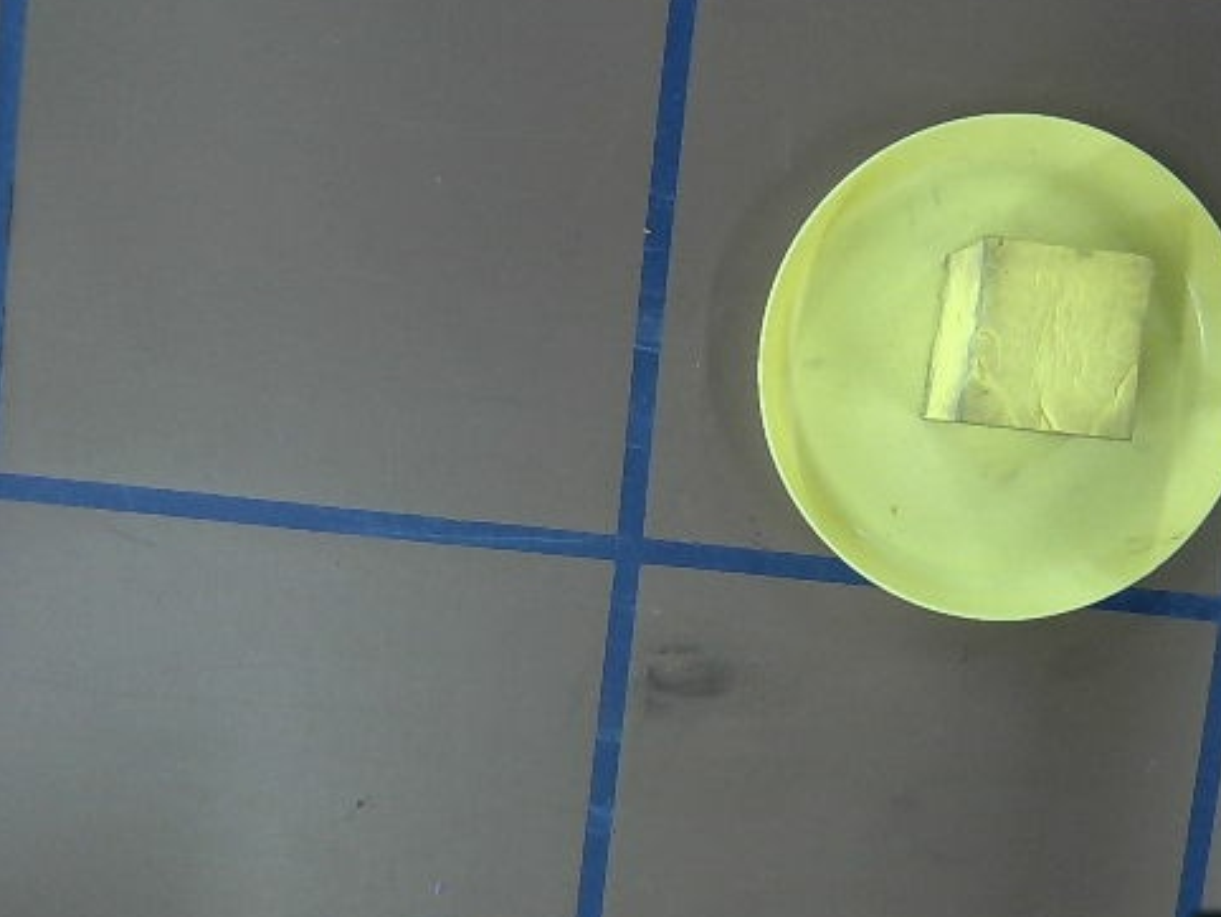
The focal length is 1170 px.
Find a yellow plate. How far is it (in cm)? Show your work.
Pixel: (986, 523)
Opposite edges: (1006, 115), (1006, 619)
Apparent size = 619 - 115 = 504 px
Actual size ≈ 18.5 cm
Depth = focal length × actual size / apparent size = 1170 × 18.5 / 504 = 42.9 cm
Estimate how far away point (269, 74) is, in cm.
42.6
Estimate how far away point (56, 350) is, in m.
0.432
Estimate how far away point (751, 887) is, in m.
0.461
